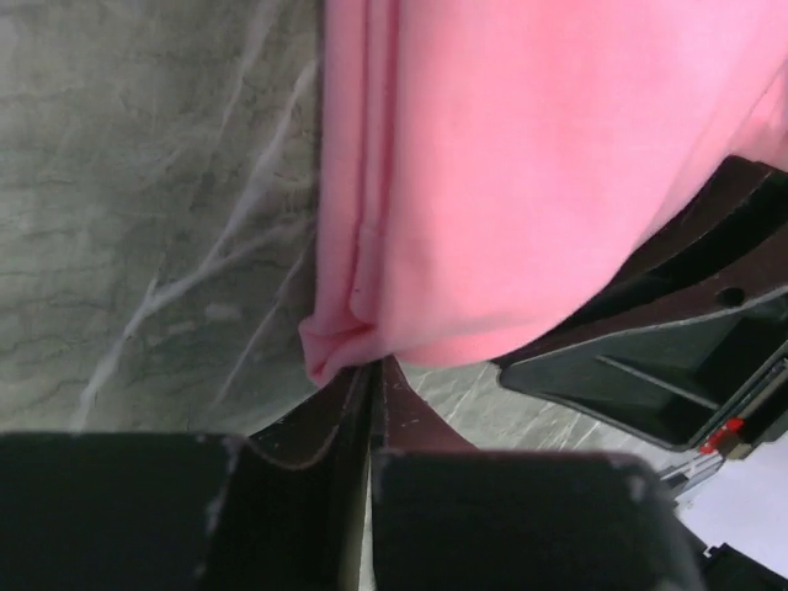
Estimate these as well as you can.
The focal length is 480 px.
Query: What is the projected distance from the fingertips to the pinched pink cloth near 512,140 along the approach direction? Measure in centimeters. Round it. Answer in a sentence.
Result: Projected onto the approach axis, the distance from the fingertips to the pinched pink cloth near 512,140 comes to 2 cm.
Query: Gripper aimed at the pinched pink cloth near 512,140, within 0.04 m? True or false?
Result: False
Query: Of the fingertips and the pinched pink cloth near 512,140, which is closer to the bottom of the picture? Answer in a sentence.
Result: The fingertips are nearer the bottom of the picture than the pinched pink cloth near 512,140.
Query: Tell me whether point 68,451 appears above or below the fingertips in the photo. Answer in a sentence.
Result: In the photo, point 68,451 is below the fingertips.
